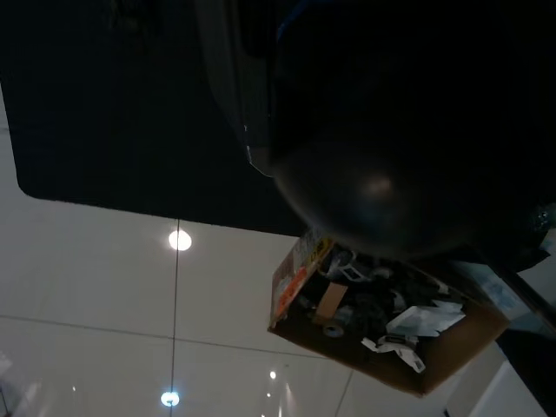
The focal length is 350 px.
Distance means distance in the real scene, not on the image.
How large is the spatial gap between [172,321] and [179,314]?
3.1cm

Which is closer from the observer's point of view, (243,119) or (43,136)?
(243,119)

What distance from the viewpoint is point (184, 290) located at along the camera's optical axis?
879 millimetres

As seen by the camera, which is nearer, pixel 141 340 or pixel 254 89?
pixel 254 89

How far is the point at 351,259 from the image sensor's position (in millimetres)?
728

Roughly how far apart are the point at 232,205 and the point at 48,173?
0.385 metres

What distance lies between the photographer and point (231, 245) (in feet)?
2.685

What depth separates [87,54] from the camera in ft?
2.015

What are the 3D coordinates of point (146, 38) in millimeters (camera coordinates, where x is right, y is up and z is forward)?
(-231, 311, 604)

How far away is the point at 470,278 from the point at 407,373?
0.280m

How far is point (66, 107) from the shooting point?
65.4cm

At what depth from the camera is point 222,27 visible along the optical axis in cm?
5.9

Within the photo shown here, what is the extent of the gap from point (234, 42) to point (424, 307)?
2.662 feet

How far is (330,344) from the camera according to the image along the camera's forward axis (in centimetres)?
78.3

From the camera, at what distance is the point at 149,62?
2.043ft

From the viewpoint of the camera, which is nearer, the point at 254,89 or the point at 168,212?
the point at 254,89

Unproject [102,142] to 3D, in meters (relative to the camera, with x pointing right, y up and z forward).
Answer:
(-0.348, 0.146, 0.685)

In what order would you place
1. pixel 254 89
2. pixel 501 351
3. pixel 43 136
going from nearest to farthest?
pixel 254 89, pixel 43 136, pixel 501 351

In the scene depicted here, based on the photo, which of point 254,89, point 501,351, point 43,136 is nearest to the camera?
point 254,89

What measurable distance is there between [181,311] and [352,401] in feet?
1.980

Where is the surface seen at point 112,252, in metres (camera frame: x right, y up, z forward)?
(-0.392, -0.087, 0.819)

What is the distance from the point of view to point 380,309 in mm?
725

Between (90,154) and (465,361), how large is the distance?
92.7 cm
